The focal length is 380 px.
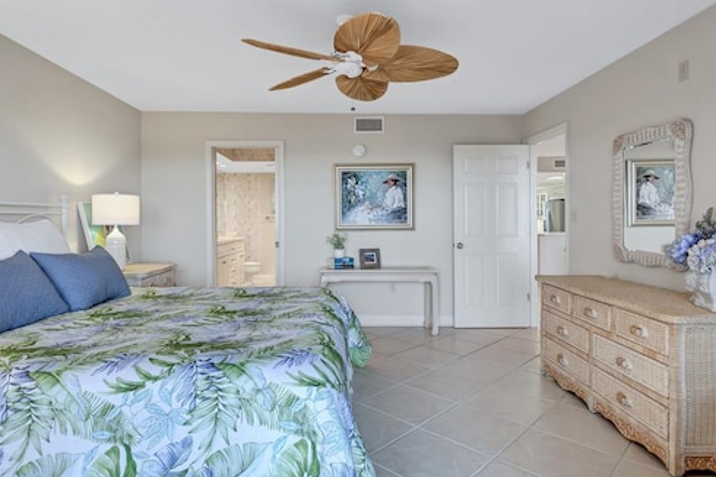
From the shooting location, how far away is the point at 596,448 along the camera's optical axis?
2160 millimetres

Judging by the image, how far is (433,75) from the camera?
2201 mm

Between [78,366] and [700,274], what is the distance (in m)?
2.77

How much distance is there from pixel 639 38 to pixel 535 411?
8.33ft

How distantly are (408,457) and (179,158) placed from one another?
375cm

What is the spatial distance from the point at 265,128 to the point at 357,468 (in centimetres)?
371

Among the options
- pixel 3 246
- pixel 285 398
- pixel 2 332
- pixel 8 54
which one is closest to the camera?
pixel 285 398

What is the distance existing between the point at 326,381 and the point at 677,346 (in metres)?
1.69

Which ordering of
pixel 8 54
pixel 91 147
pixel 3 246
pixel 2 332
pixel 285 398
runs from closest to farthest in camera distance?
pixel 285 398 < pixel 2 332 < pixel 3 246 < pixel 8 54 < pixel 91 147

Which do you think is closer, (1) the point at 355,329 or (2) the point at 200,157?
(1) the point at 355,329

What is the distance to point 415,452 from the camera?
2095 millimetres

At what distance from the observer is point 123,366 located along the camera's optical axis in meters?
1.32

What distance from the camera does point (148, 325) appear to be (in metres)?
1.78

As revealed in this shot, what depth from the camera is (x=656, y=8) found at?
2178 millimetres

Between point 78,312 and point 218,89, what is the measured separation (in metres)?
2.31

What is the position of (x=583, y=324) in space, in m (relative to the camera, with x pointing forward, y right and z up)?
(2.62, 1.48, -0.56)

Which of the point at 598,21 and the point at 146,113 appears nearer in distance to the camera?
the point at 598,21

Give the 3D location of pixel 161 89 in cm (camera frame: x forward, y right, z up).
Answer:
(345, -185, 139)

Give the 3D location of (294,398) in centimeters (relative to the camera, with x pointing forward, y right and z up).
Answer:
(133, -22, -55)

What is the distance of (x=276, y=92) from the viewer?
3.57 metres

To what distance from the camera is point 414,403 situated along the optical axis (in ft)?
8.69

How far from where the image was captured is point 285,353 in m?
1.42
